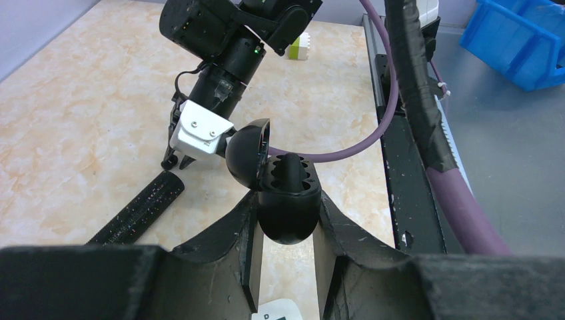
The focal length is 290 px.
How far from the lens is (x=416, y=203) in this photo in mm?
425

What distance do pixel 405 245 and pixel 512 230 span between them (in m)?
0.165

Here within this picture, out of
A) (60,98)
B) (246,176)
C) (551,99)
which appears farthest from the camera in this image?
(551,99)

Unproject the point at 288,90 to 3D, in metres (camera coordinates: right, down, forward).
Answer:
(0.003, -0.139, 0.575)

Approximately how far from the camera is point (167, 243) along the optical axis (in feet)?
1.197

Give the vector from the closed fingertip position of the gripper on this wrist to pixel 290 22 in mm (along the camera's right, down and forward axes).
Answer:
(4, -171, 167)

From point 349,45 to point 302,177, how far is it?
0.671 m

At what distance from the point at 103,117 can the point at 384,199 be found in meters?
0.485

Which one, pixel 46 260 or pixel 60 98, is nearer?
pixel 46 260

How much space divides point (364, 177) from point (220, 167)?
0.735 feet

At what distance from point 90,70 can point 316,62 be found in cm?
46.7

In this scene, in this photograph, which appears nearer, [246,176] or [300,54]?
[246,176]

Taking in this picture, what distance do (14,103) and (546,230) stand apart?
0.878m

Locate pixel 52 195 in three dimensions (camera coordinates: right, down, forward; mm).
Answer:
(-325, 49, 394)

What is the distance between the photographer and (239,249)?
77mm

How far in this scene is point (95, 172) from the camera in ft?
1.388

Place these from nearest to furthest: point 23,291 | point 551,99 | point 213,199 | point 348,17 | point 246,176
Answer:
point 23,291 → point 246,176 → point 213,199 → point 551,99 → point 348,17

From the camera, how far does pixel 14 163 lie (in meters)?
0.422

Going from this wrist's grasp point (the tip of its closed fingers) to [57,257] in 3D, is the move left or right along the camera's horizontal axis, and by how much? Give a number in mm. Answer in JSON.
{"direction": "left", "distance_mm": 27}

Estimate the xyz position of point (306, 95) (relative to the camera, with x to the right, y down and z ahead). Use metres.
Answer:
(0.037, -0.127, 0.568)

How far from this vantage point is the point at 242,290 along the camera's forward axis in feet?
0.261

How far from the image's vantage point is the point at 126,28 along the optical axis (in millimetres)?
680

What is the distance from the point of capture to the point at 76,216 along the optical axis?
1.241 ft

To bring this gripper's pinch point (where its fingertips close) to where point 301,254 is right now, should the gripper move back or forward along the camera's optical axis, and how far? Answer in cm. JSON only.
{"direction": "forward", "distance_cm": 21.9}

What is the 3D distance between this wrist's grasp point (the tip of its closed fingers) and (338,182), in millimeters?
304

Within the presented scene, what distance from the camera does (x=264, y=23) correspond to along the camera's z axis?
0.313 m
